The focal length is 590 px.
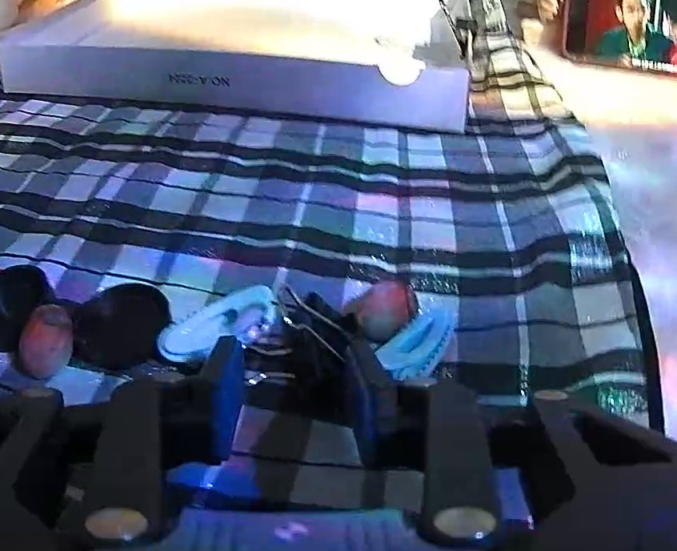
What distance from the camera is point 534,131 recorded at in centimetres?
30.9

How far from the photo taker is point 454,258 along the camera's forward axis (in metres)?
0.231

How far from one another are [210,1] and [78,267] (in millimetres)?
354

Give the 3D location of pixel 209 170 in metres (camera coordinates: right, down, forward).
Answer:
(-0.060, -0.048, 0.269)

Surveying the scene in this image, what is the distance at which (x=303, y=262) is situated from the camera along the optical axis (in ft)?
0.731

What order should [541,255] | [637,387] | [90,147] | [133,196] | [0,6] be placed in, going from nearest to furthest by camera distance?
[637,387] → [541,255] → [133,196] → [90,147] → [0,6]

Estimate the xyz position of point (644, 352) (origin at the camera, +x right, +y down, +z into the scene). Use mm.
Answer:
(104, 28, 183)

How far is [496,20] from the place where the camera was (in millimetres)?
457

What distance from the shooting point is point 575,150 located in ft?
0.892

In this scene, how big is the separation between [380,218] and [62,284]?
131 millimetres

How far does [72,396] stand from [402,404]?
0.120 metres

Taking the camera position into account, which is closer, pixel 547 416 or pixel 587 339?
pixel 547 416

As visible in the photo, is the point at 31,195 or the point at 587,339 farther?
the point at 31,195

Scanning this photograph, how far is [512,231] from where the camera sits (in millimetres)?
243

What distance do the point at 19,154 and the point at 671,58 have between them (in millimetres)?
470

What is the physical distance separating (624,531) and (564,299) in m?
0.163

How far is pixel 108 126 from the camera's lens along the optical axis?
30.6cm

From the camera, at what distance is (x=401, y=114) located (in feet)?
1.001

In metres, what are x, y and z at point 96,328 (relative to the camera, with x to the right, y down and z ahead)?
(-0.077, 0.018, 0.181)

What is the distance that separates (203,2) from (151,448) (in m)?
0.489

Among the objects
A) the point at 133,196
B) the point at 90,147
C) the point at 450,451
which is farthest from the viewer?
the point at 90,147

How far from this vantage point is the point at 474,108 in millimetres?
335

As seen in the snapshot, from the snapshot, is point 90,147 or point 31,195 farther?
point 90,147
